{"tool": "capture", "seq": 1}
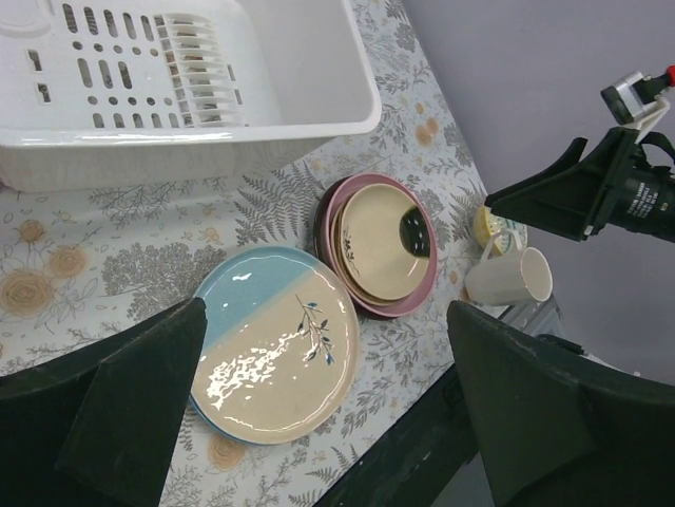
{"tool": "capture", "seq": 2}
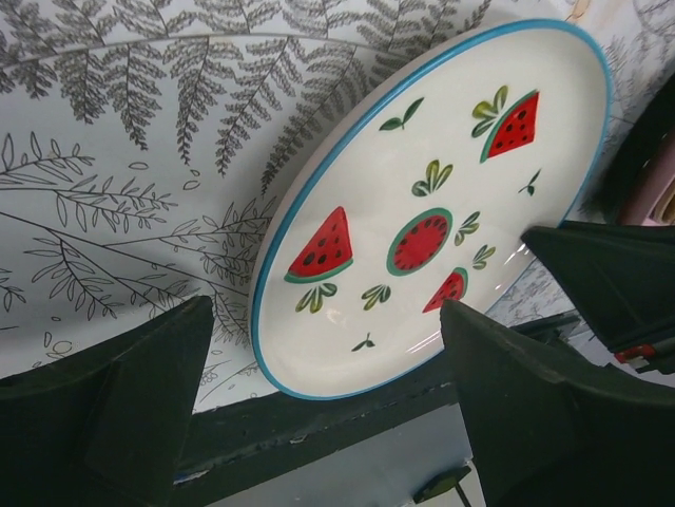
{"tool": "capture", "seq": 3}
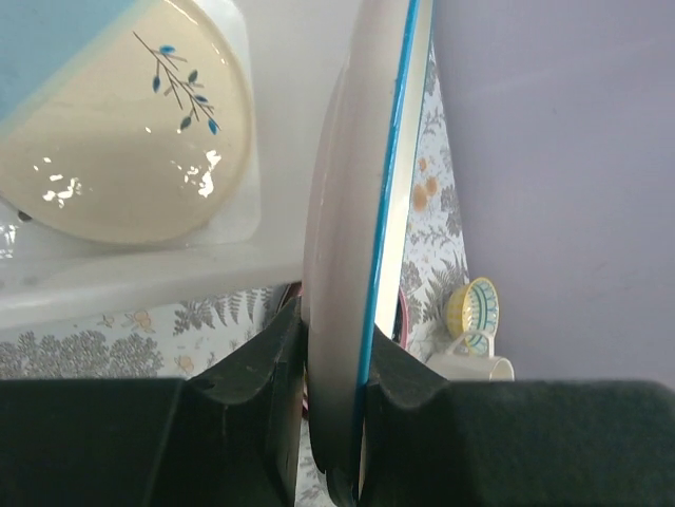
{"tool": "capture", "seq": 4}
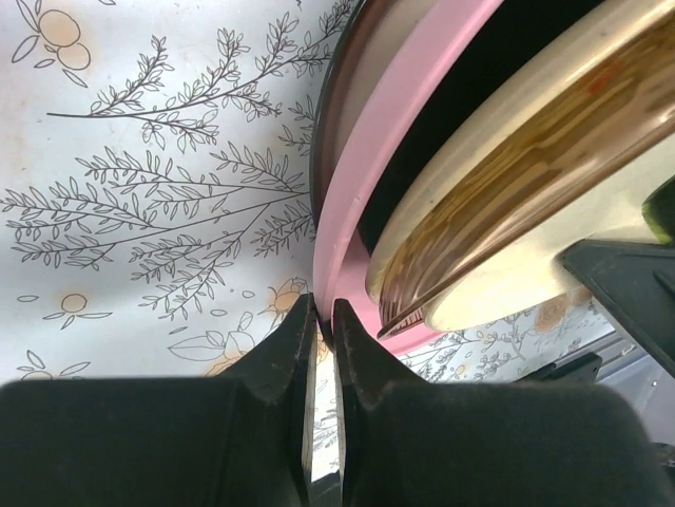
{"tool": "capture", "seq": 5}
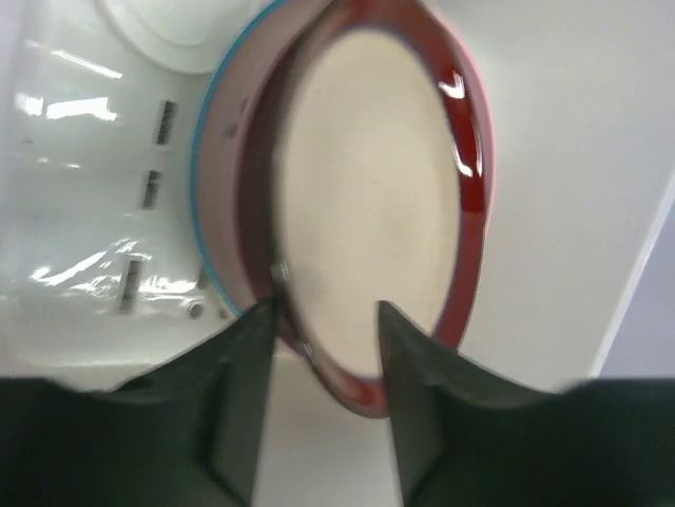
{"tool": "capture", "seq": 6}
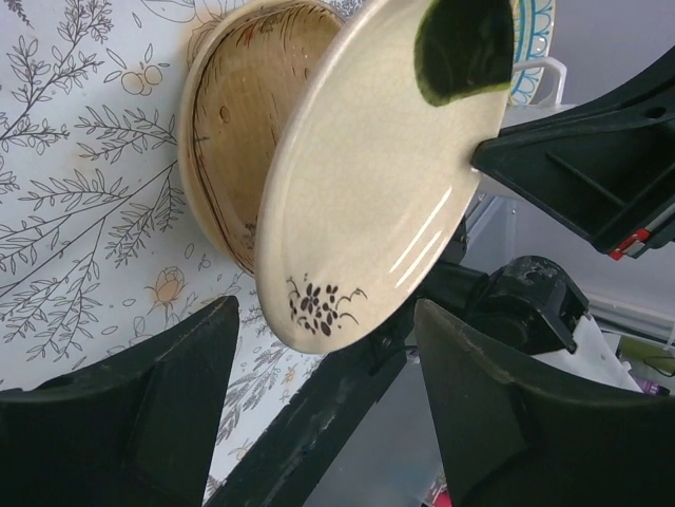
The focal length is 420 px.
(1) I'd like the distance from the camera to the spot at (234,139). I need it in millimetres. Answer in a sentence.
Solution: The spot at (234,139) has a depth from the camera of 215 millimetres.
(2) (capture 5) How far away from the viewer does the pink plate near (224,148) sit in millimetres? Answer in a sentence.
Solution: The distance from the camera to the pink plate near (224,148) is 150 millimetres.
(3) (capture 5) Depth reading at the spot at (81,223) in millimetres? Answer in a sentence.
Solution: Seen from the camera, the spot at (81,223) lies at a depth of 179 millimetres.
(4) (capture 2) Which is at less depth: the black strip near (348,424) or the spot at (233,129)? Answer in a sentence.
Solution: Between the black strip near (348,424) and the spot at (233,129), the lens is nearest to the spot at (233,129).
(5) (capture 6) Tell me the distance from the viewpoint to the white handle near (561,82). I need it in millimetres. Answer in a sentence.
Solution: The distance from the camera to the white handle near (561,82) is 322 millimetres.
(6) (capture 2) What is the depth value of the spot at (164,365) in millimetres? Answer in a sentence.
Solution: The scene depth at the spot at (164,365) is 107 millimetres.
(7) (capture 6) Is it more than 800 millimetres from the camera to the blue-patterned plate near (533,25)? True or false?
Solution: false
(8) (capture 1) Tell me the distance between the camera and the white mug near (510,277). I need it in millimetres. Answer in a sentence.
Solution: Along the camera's viewing axis, the white mug near (510,277) is 614 millimetres out.
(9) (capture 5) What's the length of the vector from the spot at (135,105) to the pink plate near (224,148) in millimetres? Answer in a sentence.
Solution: In the real scene, the spot at (135,105) and the pink plate near (224,148) are separated by 59 millimetres, point to point.
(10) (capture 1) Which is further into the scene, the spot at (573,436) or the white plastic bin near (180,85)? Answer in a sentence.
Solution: Comparing the white plastic bin near (180,85) and the spot at (573,436), the more distant object is the white plastic bin near (180,85).
